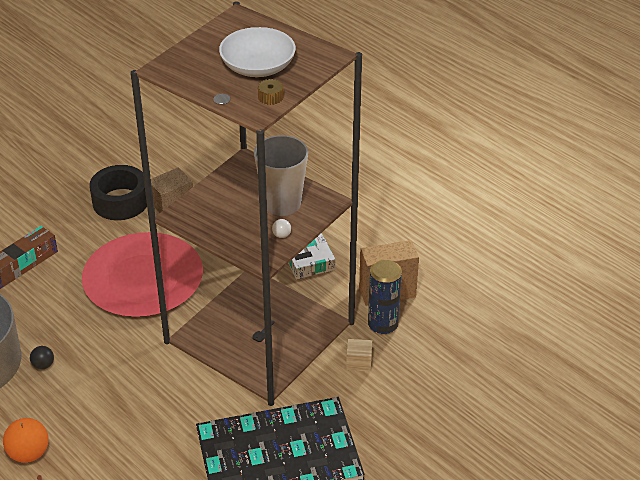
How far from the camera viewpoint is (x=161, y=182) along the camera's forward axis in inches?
91.47

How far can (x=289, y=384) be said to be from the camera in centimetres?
203.0

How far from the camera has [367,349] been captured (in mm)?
2039

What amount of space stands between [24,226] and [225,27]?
2.361 ft

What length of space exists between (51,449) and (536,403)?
78.1 cm

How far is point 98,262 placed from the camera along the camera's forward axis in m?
2.23

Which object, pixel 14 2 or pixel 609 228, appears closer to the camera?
pixel 609 228

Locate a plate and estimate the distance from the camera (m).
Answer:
(133, 276), 2.212 m

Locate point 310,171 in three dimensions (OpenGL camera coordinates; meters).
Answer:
(-0.019, 0.136, -2.437)

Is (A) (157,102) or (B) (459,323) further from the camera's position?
(A) (157,102)

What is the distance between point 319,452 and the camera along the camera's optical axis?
6.277 feet

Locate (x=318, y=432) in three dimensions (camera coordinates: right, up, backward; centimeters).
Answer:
(-0.2, -30.4, -194.2)

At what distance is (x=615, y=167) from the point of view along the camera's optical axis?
2447mm

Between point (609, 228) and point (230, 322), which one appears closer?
point (230, 322)

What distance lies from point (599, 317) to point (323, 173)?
621mm

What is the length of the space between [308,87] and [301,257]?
573mm

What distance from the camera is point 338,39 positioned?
9.124 feet

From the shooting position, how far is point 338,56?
175.1cm
